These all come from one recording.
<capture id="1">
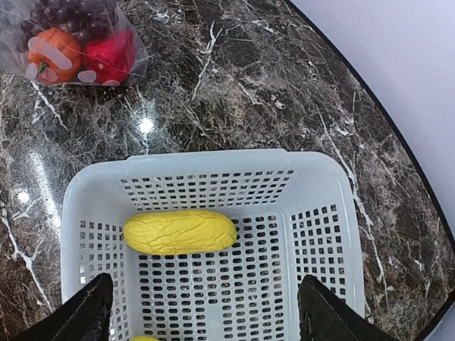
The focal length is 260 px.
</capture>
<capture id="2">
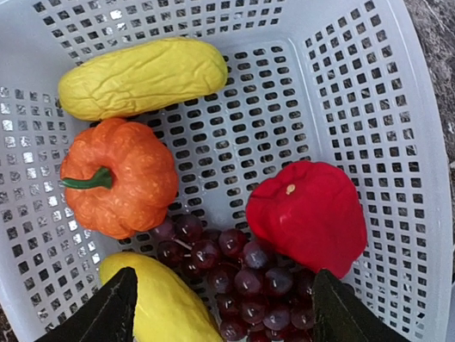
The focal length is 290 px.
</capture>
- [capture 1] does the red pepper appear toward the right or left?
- left
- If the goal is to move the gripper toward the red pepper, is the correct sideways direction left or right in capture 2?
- right
